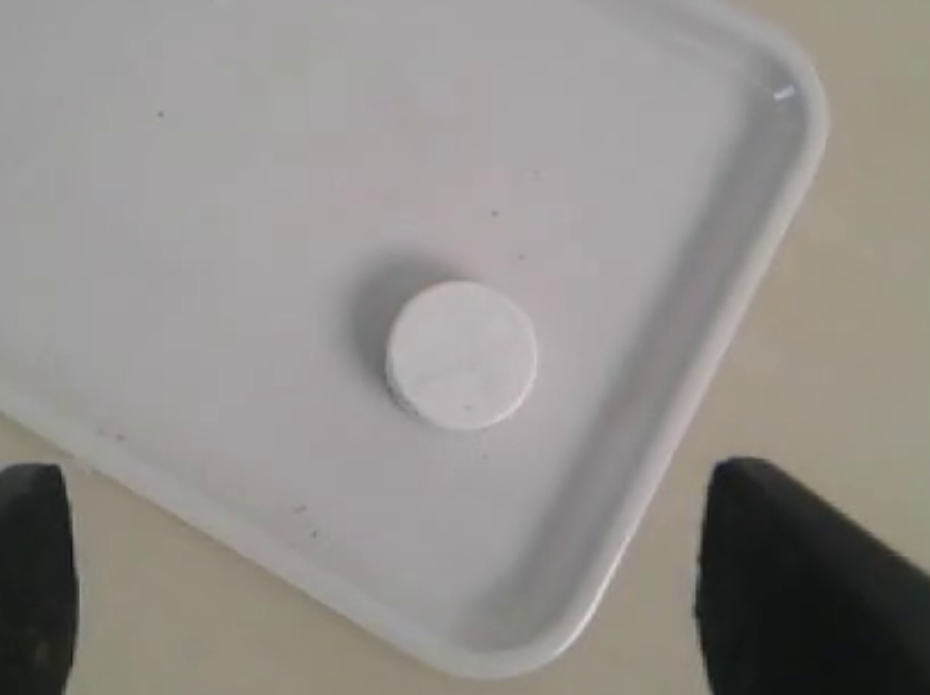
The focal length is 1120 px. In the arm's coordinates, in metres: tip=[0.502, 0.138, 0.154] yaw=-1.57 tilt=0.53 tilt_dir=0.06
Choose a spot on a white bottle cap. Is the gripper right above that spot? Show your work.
White bottle cap: pixel (460, 346)
Going straight down, the gripper lands at: (391, 476)
Error right in the picture: about 0.018 m
Error up in the picture: about 0.034 m
Picture right, in the arm's axes = (cos(yaw), sin(yaw)) = (cos(-1.57), sin(-1.57)) = (0.001, -1.000)
Picture up, in the arm's axes = (-sin(yaw), cos(yaw)) = (1.000, 0.001)
Move = error right * picture right + error up * picture up = 0.018 * (0.001, -1.000) + 0.034 * (1.000, 0.001) = (0.034, -0.018) m
Target = tip + move = (0.502, 0.138) + (0.034, -0.018) = (0.536, 0.120) m
Distance to move = sqrt(0.034^2 + (-0.018)^2) = 0.038 m
Lined up (within 0.02 m)? 0.038 >= 0.02, so no
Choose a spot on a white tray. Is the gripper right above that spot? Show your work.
White tray: pixel (187, 73)
Going straight down, the gripper lands at: (391, 476)
Error right in the picture: about -0.060 m
Error up in the picture: about 0.112 m
Picture right, in the arm's axes = (cos(yaw), sin(yaw)) = (cos(-1.57), sin(-1.57)) = (0.001, -1.000)
Picture up, in the arm's axes = (-sin(yaw), cos(yaw)) = (1.000, 0.001)
Move = error right * picture right + error up * picture up = -0.060 * (0.001, -1.000) + 0.112 * (1.000, 0.001) = (0.112, 0.060) m
Target = tip + move = (0.502, 0.138) + (0.112, 0.060) = (0.614, 0.198) m
Distance to move = sqrt(0.112^2 + 0.060^2) = 0.127 m
Lined up (within 0.02 m)? 0.127 >= 0.02, so no
